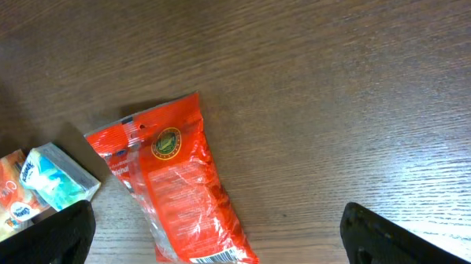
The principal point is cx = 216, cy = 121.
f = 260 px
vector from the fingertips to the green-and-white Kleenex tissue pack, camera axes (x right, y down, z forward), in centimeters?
[-16.6, 2.1, 16.4]
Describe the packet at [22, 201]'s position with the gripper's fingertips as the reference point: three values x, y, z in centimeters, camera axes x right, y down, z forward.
[-21.7, 5.5, 18.9]
